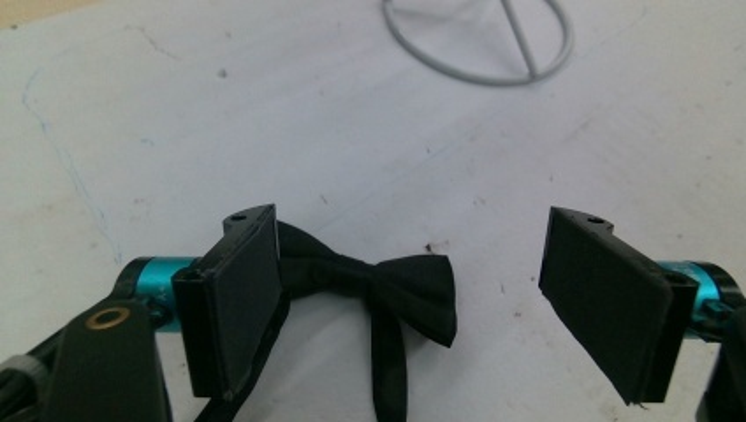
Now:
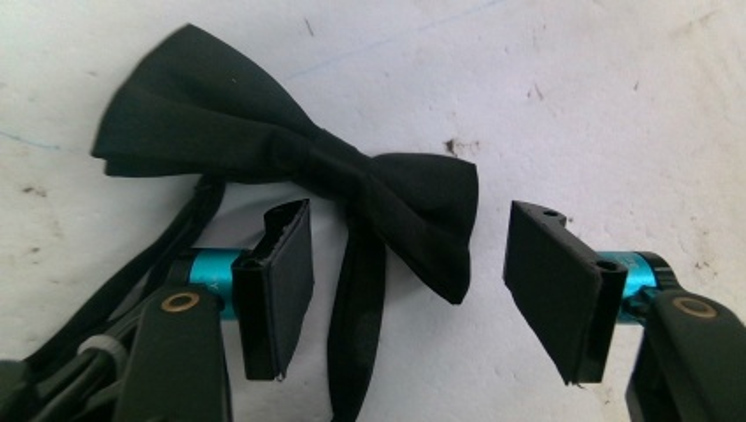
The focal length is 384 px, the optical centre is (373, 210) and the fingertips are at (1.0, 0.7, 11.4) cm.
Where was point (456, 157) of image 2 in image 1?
[433, 254]
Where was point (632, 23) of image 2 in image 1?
[533, 141]
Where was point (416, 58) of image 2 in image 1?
[392, 200]
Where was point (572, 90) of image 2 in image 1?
[505, 192]
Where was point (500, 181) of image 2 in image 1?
[471, 263]
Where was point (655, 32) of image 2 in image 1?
[551, 142]
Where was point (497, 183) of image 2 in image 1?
[468, 265]
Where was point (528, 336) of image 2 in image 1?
[526, 372]
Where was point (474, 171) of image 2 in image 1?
[447, 260]
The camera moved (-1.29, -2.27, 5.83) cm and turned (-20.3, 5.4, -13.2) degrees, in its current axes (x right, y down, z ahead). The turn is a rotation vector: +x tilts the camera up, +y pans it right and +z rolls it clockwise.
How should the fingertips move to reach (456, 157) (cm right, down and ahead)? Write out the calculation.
Same point in image 1: (433, 254)
Lens distortion: small
Corrected for the turn = (433, 254) rotated by (20.3, -5.4, 13.2) degrees = (401, 126)
Disparity in x = 401 − 456 = -55 px
Pixels from centre = 401 − 373 = 28 px
Depth = (focal length × move right − pixels from centre × move ahead) ÷ disparity = (384 × (-1.29) − 28 × 5.83) ÷ (-55) = (-495.36 − 163.24) ÷ (-55) = -658.6 ÷ (-55) = 12.0 cm
Right of the camera = (x − centre x) × depth ÷ focal length = (456 − 373) × 12.0 ÷ 384 = 2.6 cm
Down from the camera = (y − centre y) × depth ÷ focal length = (157 − 210) × 12.0 ÷ 384 = -1.7 cm
From the fingertips = (right, down, depth) − fingertips = (2.6, -1.7, 12.0) − (1.0, 0.7, 11.4) = (1.6, -2.4, 0.6) cm
Would the fingertips close on that exact spot? no
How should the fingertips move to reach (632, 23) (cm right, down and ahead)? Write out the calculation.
Same point in image 1: (533, 141)
Lens distortion: small
Corrected for the turn = (533, 141) rotated by (20.3, -5.4, 13.2) degrees = (537, 32)
Disparity in x = 537 − 632 = -95 px
Pixels from centre = 537 − 373 = 164 px
Depth = (focal length × move right − pixels from centre × move ahead) ÷ disparity = (384 × (-1.29) − 164 × 5.83) ÷ (-95) = (-495.36 − 956.12) ÷ (-95) = -1451.48 ÷ (-95) = 15.3 cm
Right of the camera ≈ 10.5 cm
Down from the camera ≈ -7.6 cm
From the fingertips = (right, down, depth) − fingertips = (10.5, -7.6, 15.3) − (1.0, 0.7, 11.4) = (9.5, -8.3, 3.9) cm
Would the fingertips close on that exact spot? no
